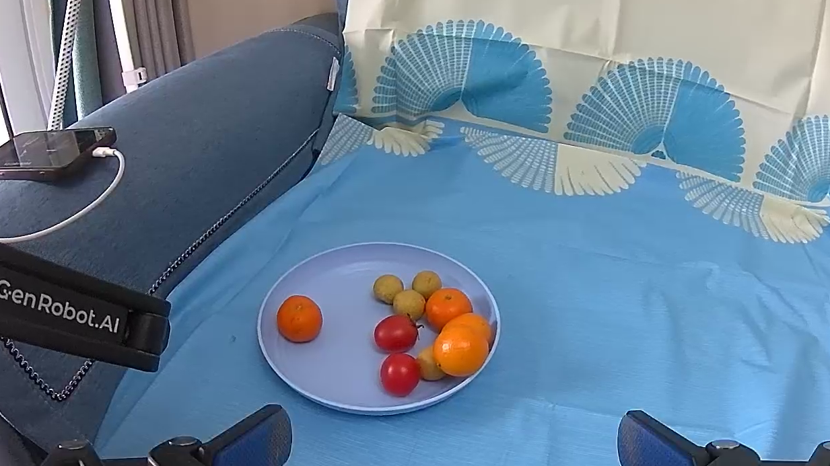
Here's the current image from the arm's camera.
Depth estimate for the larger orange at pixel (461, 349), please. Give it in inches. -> 13.7 in
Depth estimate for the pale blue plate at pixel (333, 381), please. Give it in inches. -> 14.5 in
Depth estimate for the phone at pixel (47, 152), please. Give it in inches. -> 12.1 in
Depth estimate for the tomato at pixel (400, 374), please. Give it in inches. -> 13.9 in
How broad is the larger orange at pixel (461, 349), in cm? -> 3.7 cm
